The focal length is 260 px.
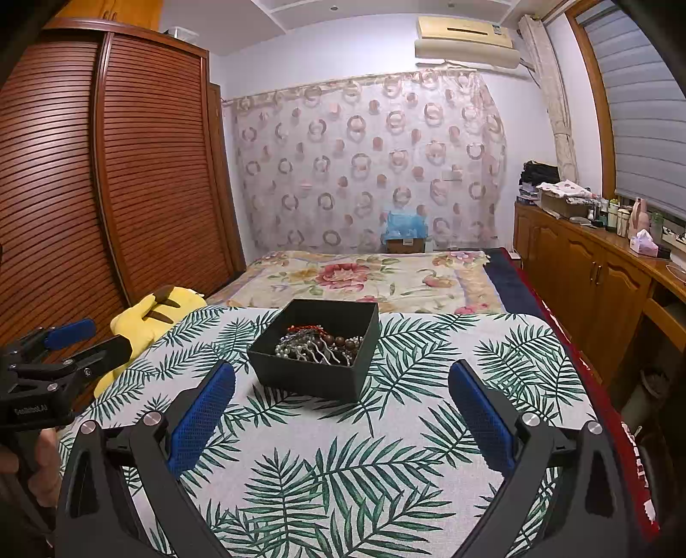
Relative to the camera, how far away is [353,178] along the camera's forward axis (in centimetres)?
201.8

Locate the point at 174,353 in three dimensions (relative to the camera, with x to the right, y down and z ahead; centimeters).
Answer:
(-28.7, 11.0, 37.8)

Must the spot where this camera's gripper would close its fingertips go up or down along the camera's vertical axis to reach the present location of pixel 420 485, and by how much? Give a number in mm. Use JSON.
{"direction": "down", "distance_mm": 129}

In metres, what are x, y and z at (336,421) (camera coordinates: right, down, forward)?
(-0.005, 0.136, 0.250)

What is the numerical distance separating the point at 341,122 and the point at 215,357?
2065 mm

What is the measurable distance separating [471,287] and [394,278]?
0.365 m

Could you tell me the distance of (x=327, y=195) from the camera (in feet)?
6.932

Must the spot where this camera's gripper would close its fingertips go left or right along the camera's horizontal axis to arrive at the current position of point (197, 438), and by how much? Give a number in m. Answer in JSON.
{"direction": "left", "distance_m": 0.050}

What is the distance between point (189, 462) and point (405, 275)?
4.078 ft

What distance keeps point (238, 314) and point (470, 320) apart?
409mm

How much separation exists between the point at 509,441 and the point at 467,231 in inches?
87.45

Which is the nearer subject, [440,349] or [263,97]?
[440,349]

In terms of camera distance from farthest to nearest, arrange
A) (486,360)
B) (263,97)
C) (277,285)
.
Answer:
(263,97)
(277,285)
(486,360)

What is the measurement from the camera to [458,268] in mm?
1241

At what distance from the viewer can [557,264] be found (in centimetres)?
123.3

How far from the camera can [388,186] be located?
6.590 ft

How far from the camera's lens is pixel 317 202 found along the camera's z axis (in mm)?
2153

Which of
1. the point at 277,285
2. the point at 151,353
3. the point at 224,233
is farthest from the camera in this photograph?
the point at 224,233

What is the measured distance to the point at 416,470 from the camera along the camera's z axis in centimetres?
18.6

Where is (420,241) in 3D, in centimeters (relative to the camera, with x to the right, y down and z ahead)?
(60.7, -37.3, 194.4)

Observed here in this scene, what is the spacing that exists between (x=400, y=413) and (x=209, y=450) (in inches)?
8.15

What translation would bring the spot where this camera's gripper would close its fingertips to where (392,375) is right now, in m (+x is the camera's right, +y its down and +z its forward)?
(0.060, 0.066, 0.172)

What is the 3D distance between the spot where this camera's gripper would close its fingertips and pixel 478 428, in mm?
73

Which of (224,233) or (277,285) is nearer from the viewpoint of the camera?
(277,285)

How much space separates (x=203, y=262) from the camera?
121.7cm

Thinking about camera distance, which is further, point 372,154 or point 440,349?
point 372,154

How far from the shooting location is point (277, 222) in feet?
7.513
